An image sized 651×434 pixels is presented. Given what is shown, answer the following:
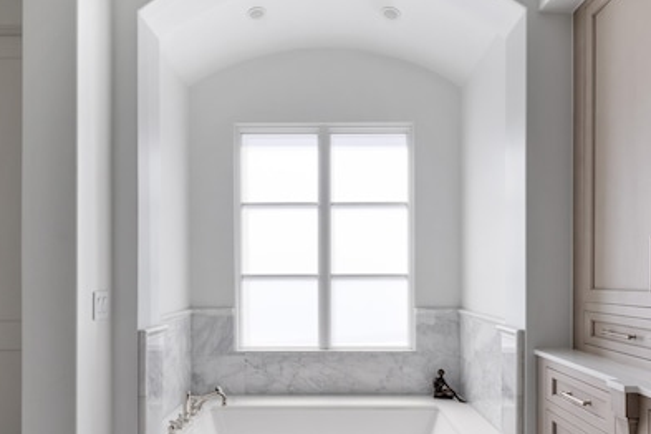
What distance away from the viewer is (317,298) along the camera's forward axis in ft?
13.4

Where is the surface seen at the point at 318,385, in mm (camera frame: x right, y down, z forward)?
(-43, 1102, 3938)

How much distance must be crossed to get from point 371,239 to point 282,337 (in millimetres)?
893

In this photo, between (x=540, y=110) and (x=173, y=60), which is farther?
(x=173, y=60)

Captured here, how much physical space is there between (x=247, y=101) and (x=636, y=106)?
254cm

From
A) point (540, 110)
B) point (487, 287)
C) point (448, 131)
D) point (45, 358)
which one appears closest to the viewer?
point (45, 358)

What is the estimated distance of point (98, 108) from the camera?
8.44ft

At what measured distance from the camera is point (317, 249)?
414 cm

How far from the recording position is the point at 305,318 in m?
4.09

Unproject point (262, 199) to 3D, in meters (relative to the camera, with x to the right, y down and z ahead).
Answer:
(-0.42, -0.11, 4.15)

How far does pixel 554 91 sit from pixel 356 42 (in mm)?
1611

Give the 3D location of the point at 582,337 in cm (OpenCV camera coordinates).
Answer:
(107, 50, 252)

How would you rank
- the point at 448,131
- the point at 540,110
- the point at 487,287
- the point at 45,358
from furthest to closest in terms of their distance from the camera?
the point at 448,131, the point at 487,287, the point at 540,110, the point at 45,358

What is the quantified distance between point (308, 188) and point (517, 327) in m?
1.89

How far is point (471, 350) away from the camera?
11.9 feet

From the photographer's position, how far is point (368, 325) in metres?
4.09

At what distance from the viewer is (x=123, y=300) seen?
104 inches

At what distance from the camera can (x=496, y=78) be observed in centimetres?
331

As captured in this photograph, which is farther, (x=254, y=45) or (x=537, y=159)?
(x=254, y=45)

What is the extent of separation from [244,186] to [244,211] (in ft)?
0.55

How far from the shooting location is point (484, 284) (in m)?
3.44

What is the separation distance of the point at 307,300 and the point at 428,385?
974 millimetres

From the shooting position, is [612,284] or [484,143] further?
[484,143]
